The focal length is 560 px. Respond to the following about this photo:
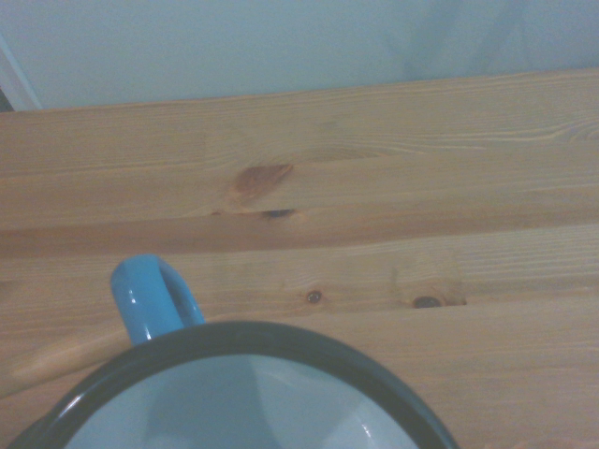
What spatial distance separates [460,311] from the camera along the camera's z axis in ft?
1.290

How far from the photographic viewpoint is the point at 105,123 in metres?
0.509

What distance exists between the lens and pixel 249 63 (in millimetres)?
854

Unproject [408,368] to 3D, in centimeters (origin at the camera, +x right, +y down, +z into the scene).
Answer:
(7.3, 9.0, 37.4)

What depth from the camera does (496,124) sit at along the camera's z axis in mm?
483

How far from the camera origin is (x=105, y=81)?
2.847ft

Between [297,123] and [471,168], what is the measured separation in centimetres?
15.2

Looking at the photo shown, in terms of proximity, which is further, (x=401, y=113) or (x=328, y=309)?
(x=401, y=113)

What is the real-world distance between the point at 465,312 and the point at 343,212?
0.118m

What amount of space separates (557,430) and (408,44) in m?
0.638

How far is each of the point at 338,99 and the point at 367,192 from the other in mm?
106

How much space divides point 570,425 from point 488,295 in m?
0.095

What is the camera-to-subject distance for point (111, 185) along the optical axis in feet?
1.543

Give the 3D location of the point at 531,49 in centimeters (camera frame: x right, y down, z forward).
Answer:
(35.5, -27.7, 86.6)

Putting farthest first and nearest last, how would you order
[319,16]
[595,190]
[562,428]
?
[319,16] > [595,190] > [562,428]

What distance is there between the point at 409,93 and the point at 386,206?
0.126m

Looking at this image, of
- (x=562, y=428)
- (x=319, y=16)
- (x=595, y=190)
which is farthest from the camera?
(x=319, y=16)

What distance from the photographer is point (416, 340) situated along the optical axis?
384 mm

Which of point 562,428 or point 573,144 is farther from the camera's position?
point 573,144

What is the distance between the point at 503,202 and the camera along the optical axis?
44.0cm

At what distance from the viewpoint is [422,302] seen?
1.307 ft

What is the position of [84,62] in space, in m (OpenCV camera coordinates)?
(-0.311, -0.248, 0.838)

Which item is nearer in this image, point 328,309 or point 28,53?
point 328,309
